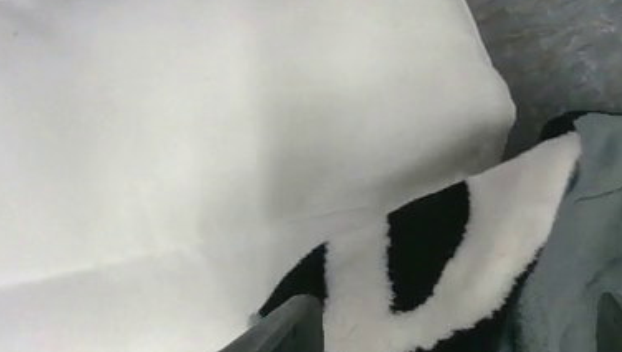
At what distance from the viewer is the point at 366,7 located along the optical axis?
0.280 meters

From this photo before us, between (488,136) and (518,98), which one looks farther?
(518,98)

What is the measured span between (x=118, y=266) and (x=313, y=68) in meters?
0.097

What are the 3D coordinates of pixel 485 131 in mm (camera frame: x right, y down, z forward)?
(69, -18, 278)

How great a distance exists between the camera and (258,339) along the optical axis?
118mm

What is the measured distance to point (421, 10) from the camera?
282 millimetres

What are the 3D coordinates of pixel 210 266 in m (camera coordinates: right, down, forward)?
(-0.034, 0.032, 0.263)

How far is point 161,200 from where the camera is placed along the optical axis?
0.262m

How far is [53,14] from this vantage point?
0.281 meters

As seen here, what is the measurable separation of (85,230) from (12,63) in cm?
6.1

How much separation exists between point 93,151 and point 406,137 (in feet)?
0.352

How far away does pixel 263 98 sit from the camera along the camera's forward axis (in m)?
0.265

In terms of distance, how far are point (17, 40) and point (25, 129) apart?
34mm

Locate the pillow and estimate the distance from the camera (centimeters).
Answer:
[85,152], 26.0 centimeters

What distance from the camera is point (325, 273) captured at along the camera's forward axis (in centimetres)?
21.4

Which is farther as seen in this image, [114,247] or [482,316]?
[114,247]

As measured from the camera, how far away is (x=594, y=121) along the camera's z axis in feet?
1.151

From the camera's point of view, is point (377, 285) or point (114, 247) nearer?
point (377, 285)
